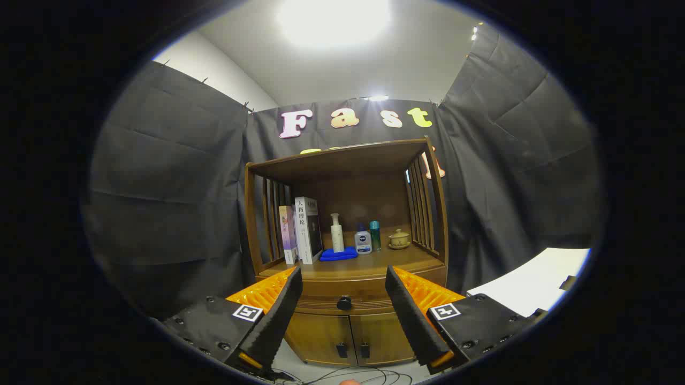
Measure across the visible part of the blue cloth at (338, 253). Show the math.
Actual span ≈ 12.9 cm
Opposite edges: (320, 255), (356, 252)
Span in the image = √((356 − 320)² + (255 − 252)²) = 36 px
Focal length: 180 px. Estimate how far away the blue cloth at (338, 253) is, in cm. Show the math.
Distance = focal length × actual span ÷ span in the image = 180 × 12.9 ÷ 36 = 64.5 cm
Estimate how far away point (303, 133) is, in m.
1.401
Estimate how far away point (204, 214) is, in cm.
74.3
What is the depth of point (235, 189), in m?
0.990
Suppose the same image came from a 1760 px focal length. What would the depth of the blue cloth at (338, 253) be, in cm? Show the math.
Distance = focal length × actual span ÷ span in the image = 1760 × 12.9 ÷ 36 = 630.7 cm
